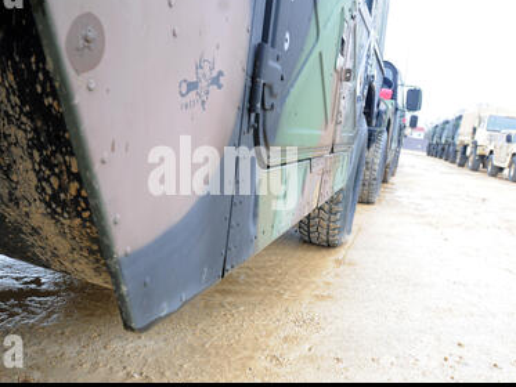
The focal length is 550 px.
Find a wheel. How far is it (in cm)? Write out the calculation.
Location: (335, 213)
Endpoints: (314, 243), (364, 147)
Span in the image = √((364 - 314)² + (243 - 147)²) = 108 px
Physical span ≈ 84.3 cm
Distance from the camera = focal length · physical span / span in the image = 550 · 84.3 / 108 = 429.3 cm
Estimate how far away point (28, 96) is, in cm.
171.4
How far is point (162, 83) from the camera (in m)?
1.848
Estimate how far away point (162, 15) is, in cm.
180.9
